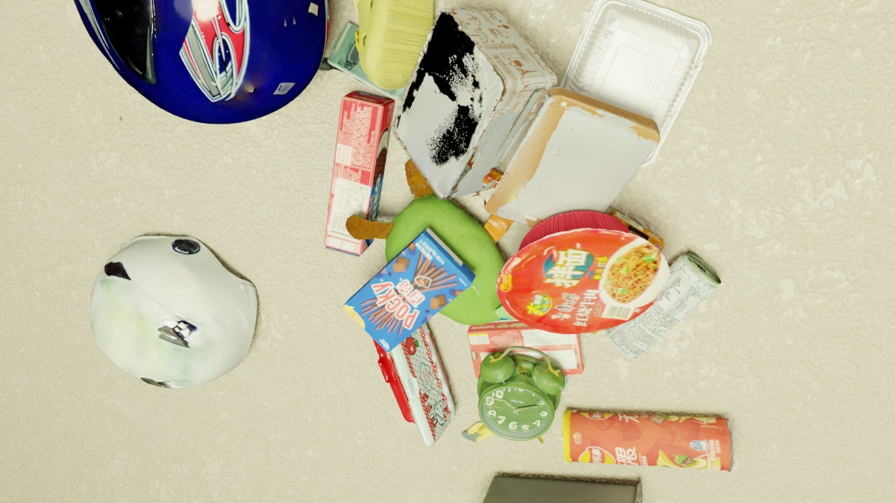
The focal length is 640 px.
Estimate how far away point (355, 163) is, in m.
0.81
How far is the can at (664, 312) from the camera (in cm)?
80.2
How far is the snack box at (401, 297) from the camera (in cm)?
78.9
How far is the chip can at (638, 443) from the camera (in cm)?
87.1
